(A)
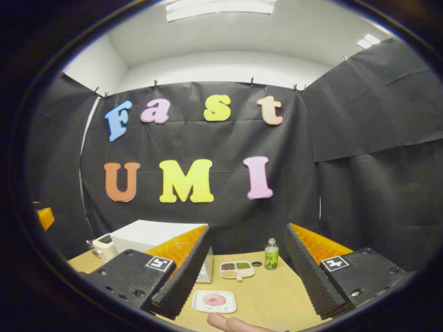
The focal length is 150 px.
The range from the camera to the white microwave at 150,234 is 21 inches.
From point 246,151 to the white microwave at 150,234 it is 30 inches.
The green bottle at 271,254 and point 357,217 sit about 21 inches from each other.
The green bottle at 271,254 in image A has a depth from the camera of 19 inches.
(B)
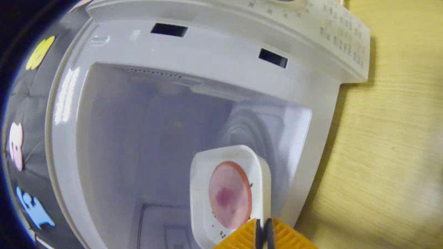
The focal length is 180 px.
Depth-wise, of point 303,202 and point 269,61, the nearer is point 269,61.
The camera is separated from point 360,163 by 4 inches.
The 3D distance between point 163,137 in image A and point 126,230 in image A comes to 26 inches.
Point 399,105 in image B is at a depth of 3 inches.
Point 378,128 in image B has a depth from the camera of 4 inches.
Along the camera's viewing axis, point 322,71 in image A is 41 inches out.
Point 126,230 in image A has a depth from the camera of 21 inches.
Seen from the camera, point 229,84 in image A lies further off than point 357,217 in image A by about 19 inches.
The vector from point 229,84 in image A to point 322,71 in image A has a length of 45 inches.
